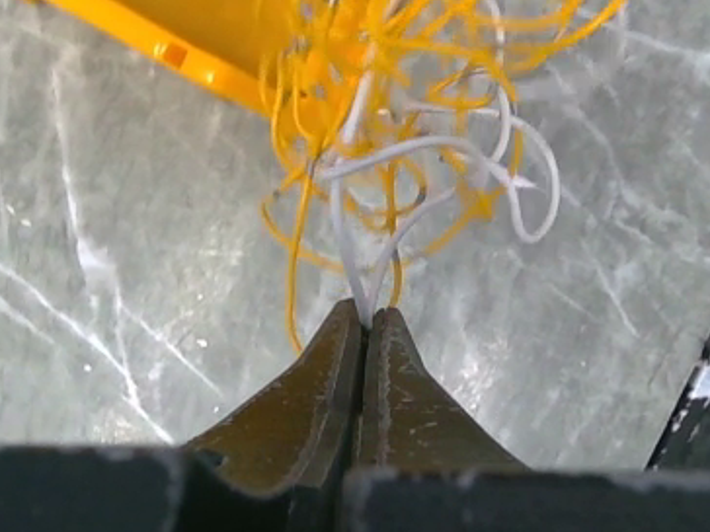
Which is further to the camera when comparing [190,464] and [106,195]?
[106,195]

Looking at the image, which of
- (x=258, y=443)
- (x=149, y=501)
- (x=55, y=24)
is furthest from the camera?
(x=55, y=24)

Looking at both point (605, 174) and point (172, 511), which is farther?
point (605, 174)

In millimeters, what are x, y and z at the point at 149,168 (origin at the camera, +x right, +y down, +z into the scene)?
(-88, -42, 332)

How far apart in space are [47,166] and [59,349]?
79 mm

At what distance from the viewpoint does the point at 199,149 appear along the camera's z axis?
332 mm

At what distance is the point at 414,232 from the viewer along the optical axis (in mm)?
335

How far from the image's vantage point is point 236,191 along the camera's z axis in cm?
33.3

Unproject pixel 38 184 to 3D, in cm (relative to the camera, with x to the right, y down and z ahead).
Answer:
(-13.5, -3.5, 33.3)

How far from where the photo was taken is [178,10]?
325 mm

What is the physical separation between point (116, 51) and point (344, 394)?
0.272 meters

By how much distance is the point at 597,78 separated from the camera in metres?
0.331

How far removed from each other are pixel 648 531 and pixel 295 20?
314 mm

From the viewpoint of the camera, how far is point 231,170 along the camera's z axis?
333 mm

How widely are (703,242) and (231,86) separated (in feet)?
0.721

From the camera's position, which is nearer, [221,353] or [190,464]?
[190,464]

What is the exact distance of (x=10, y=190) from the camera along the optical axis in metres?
0.333

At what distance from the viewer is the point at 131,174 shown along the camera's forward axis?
0.333m

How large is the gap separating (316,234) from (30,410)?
145 mm

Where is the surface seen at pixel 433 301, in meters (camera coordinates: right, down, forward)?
(0.035, 0.015, 0.337)

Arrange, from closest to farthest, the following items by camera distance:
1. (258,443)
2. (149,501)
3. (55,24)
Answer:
(149,501) < (258,443) < (55,24)

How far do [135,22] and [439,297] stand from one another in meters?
0.168

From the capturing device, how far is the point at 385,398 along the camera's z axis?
0.096 m
